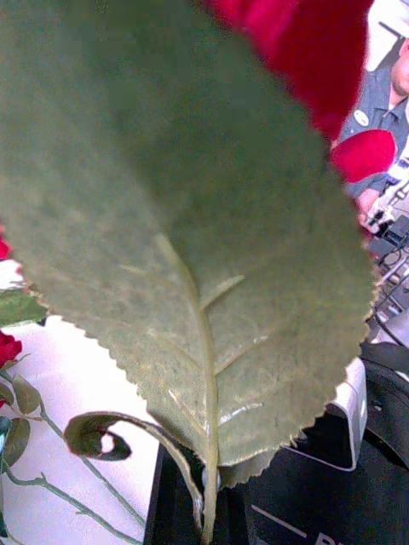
**Estimate how far from the lens pixel <124, 498> is.
A) 0.714m B) 0.252m C) 1.202m D) 0.424m**
D

**What depth would a depth sensor at the camera report for pixel <93, 352>?
A) 0.325m B) 1.631m C) 0.953m D) 0.557m**
D

**Which is nearer to the camera, would you say: pixel <12, 528> or pixel <139, 524>?
A) pixel <139, 524> B) pixel <12, 528>**
B

